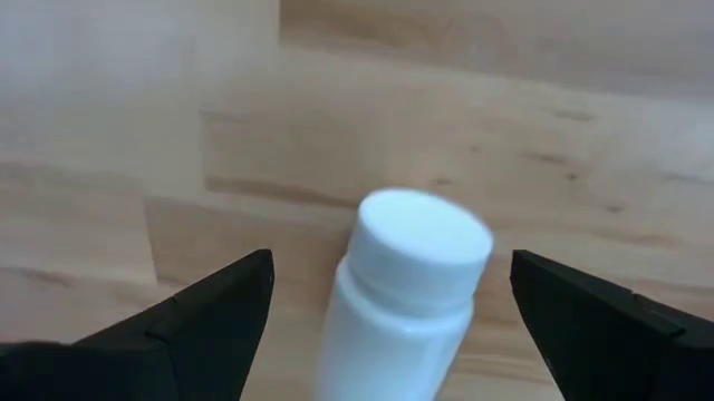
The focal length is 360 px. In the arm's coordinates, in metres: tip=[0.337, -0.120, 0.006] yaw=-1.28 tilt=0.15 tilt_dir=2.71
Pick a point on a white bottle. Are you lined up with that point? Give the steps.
White bottle: pixel (397, 329)
Spot straight below the gripper: (398, 236)
Error right in the image: about 0.001 m
Error up in the image: about -0.013 m
Image right, in the arm's axes = (cos(yaw), sin(yaw)) = (cos(-1.28), sin(-1.28)) = (0.287, -0.958)
Image up, in the arm's axes = (-sin(yaw), cos(yaw)) = (0.958, 0.287)
Move = error right * image right + error up * image up = 0.001 * (0.287, -0.958) + (-0.013) * (0.958, 0.287) = (-0.012, -0.005) m
Goal = tip + move = (0.337, -0.120) + (-0.012, -0.005) = (0.325, -0.125) m
Length of the move = sqrt((-0.012)^2 + (-0.005)^2) = 0.013 m
Lined up (within 0.02 m)? 0.013 < 0.02, so yes
